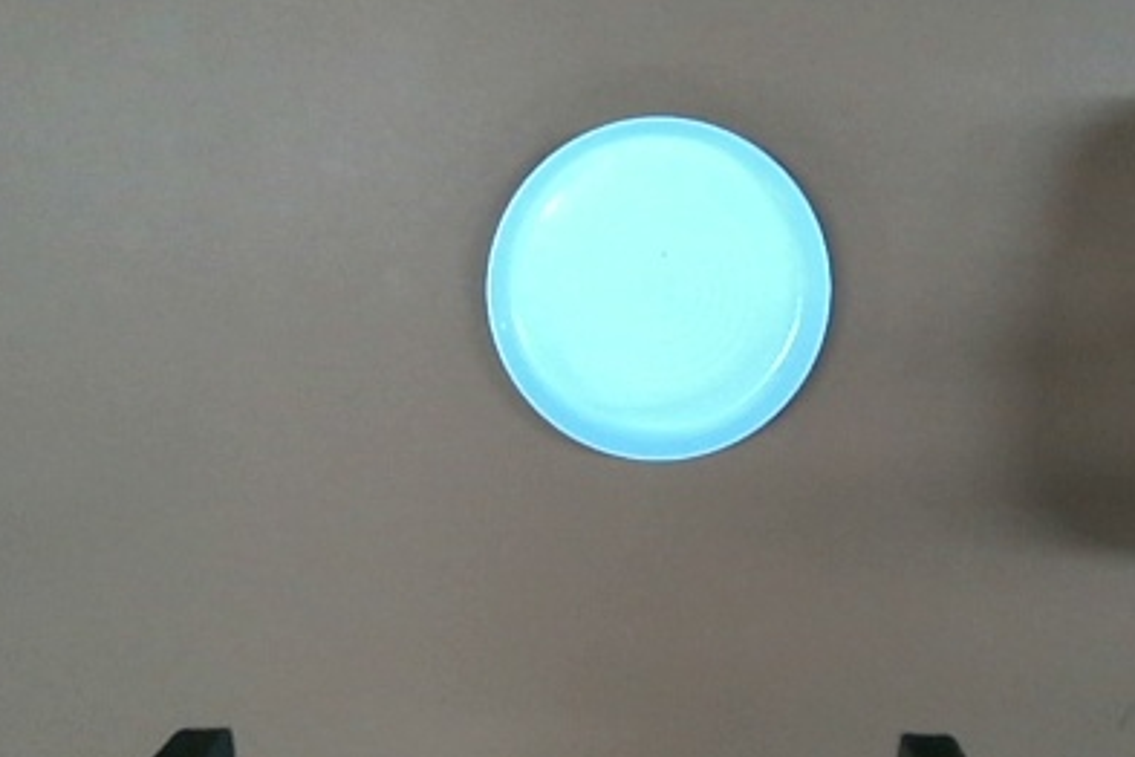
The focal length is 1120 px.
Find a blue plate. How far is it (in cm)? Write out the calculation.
Location: (662, 273)
Edges: (489, 287), (830, 287)
Apparent span = 830 - 489 = 341 px
Real span ≈ 18.6 cm
Distance from the camera = focal length · real span / apparent span = 1120 · 18.6 / 341 = 61.1 cm
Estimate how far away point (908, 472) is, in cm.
63.9
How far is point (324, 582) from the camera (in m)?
0.65
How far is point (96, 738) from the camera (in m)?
0.66
